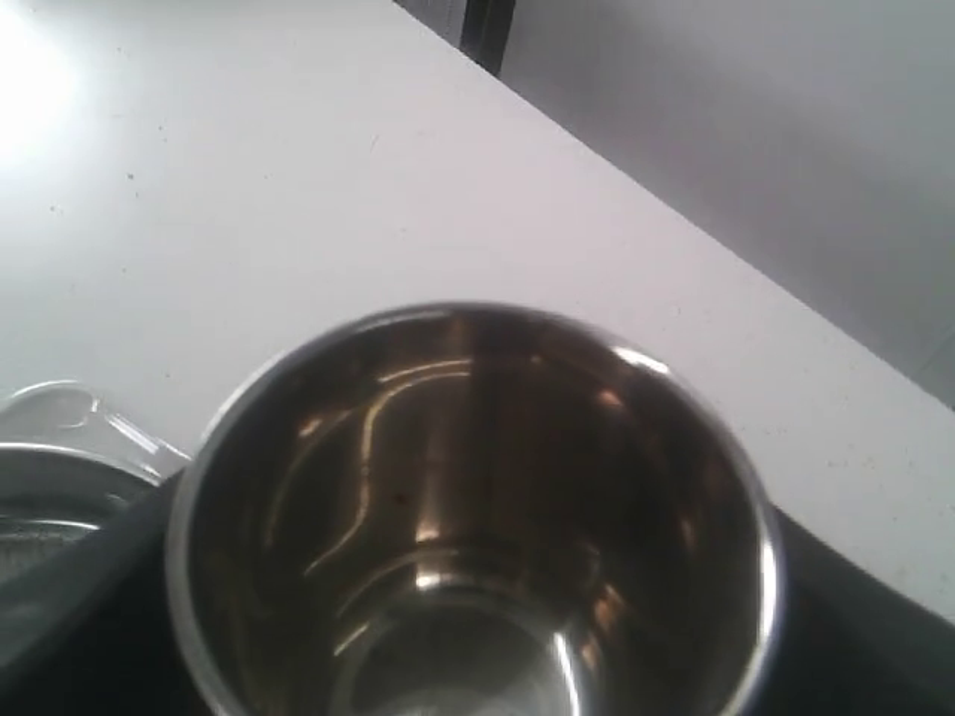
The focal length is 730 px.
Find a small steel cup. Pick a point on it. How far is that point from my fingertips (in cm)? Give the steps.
Where the fingertips would meet: at (472, 523), depth ≈ 12.0 cm
Small steel cup: at (449, 433), depth ≈ 12.3 cm
Ahead = object depth - fingertip depth = 12.3 - 12.0 = 0.3 cm
Right of the fingertips ≈ -0.4 cm
Down from the fingertips ≈ -1.4 cm
Total distance = sqrt(ahead^2 + right^2 + down^2) = sqrt(0.3^2 + (-0.4)^2 + (-1.4)^2) = 1.5 cm
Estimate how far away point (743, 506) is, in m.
0.10
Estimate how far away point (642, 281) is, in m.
0.46
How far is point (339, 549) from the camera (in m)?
0.12
